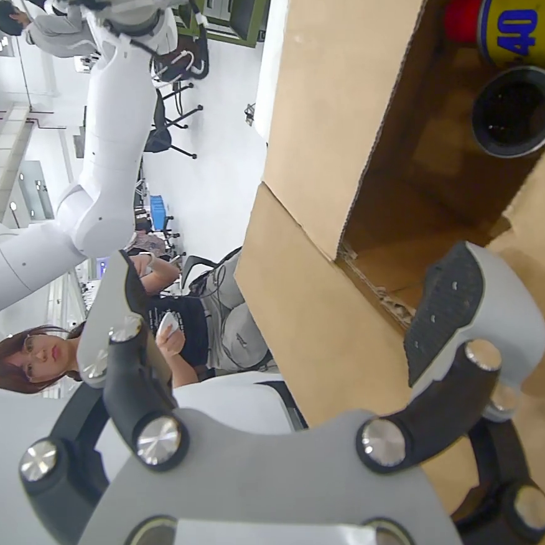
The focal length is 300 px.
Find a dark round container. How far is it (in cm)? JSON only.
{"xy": [519, 111], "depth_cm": 16.4}
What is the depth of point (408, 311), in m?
0.15
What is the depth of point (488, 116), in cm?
17.8
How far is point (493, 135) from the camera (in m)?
0.17
